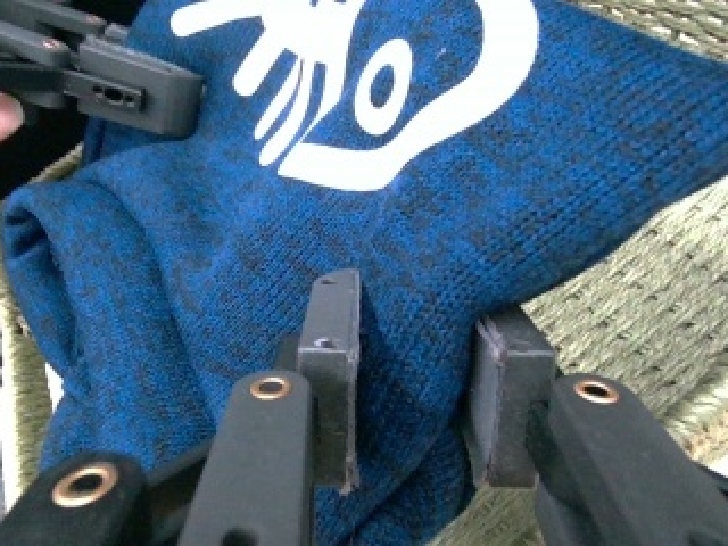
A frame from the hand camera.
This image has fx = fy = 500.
Input: how much further back is point column 669, row 426 compared to point column 483, row 437
Use inches.
Output: 0.9
Input: Using depth, how far is point column 444, row 483 from point column 679, row 246? Use inches.
Output: 8.2
Input: Check which of point column 444, row 483 and point column 174, row 437 is farther from the camera.
Output: point column 174, row 437
